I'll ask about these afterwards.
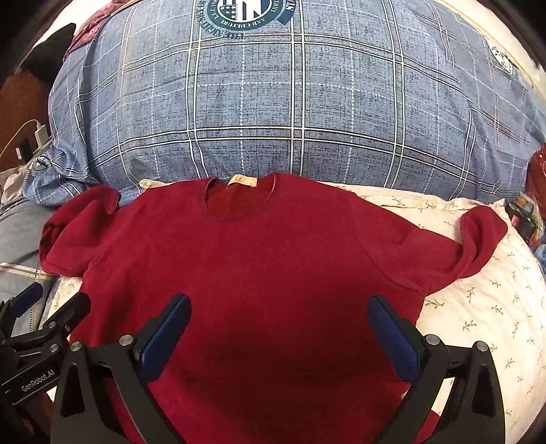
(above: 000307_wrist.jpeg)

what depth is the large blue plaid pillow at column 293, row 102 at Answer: approximately 24.5cm
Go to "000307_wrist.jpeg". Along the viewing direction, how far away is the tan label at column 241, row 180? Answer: approximately 28.6cm
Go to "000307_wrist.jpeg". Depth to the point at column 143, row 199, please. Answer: approximately 27.1cm
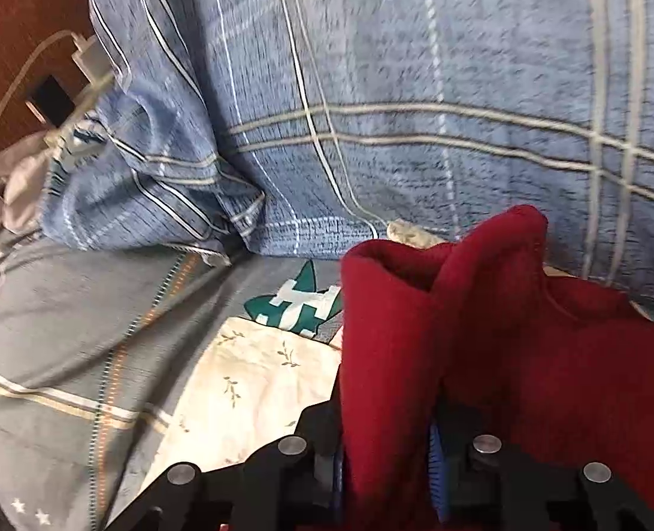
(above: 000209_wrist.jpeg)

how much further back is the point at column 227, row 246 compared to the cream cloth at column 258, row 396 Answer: approximately 8.8cm
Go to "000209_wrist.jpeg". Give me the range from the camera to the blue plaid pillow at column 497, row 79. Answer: approximately 11.9cm
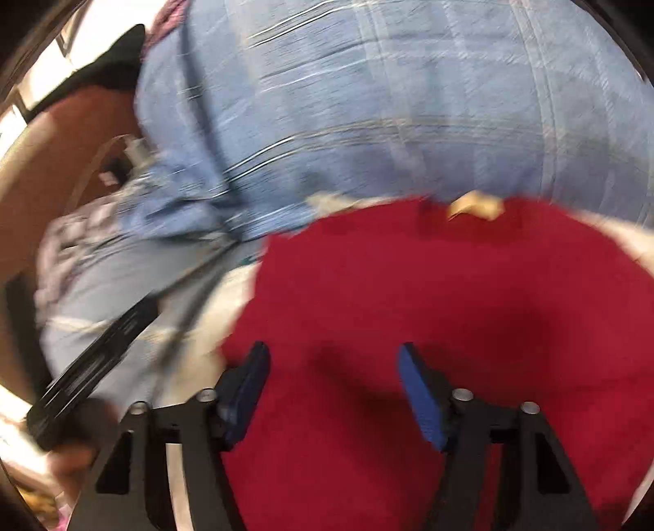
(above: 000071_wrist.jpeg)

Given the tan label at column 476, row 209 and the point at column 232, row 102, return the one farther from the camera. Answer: the point at column 232, row 102
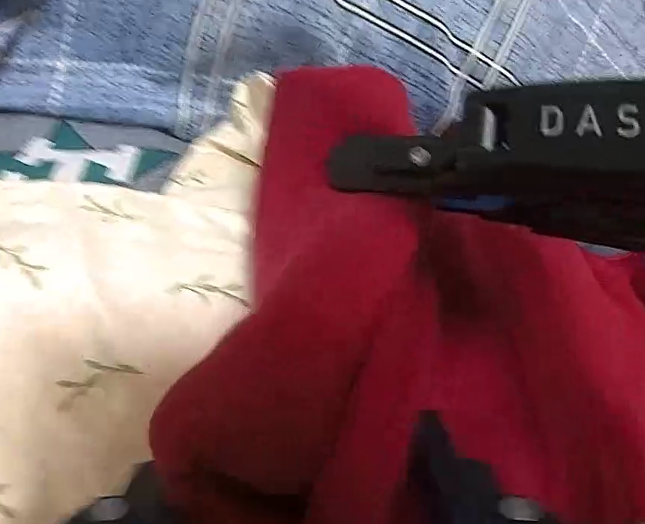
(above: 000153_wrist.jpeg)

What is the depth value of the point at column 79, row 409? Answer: approximately 10.5cm
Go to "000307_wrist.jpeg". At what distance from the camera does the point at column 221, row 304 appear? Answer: approximately 16.5cm
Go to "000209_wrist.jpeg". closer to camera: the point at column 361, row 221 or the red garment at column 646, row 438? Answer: the red garment at column 646, row 438
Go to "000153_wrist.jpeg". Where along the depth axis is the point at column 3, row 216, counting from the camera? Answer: approximately 14.1cm
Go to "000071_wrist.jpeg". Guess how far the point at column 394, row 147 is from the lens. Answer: approximately 20.5cm
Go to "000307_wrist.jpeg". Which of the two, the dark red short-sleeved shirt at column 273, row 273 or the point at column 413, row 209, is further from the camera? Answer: the point at column 413, row 209
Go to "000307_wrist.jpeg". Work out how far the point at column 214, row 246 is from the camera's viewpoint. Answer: approximately 20.9cm
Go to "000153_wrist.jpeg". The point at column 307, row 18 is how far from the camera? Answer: approximately 20.6cm
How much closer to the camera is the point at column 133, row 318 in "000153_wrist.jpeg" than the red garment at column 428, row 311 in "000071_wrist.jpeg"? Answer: 3.2cm
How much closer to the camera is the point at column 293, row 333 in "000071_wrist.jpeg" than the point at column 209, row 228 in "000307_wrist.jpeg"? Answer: 3.2cm
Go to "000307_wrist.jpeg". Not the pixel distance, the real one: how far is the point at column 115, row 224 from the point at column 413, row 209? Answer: approximately 44.0cm
